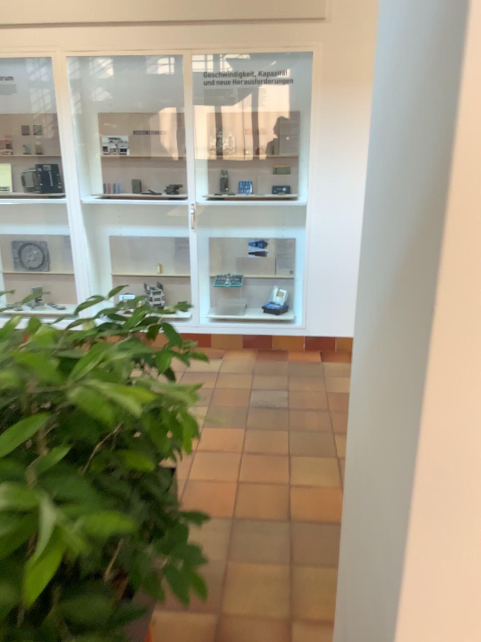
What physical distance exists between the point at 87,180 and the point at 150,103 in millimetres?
792

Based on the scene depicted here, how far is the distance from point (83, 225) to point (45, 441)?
144 inches

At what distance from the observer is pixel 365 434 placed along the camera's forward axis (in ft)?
3.29

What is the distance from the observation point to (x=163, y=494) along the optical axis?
1.29m

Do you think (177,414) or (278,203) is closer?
(177,414)

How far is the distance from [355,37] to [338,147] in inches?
27.4

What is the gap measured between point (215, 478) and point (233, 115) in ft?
8.98

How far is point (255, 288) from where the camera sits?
4398 millimetres

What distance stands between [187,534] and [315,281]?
7.66 feet

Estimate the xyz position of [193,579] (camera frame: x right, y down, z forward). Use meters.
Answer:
(-0.09, 0.53, 1.05)

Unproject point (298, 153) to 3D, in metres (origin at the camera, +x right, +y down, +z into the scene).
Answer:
(0.44, -1.21, 3.96)

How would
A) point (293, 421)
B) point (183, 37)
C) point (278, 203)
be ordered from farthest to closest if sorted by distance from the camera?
point (278, 203) > point (183, 37) > point (293, 421)

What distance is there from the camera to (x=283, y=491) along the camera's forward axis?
8.09 feet

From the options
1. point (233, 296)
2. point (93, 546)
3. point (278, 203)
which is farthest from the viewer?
point (233, 296)

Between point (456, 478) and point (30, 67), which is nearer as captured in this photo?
point (456, 478)

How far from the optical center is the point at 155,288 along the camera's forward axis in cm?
450

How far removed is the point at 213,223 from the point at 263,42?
1370 mm

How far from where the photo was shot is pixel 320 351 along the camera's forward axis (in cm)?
412

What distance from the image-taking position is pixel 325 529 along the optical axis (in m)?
2.22

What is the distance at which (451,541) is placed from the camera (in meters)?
0.67

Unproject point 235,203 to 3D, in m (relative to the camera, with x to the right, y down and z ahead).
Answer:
(-0.03, -0.84, 4.00)

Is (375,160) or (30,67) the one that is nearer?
(375,160)

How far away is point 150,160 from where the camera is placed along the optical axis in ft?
13.7
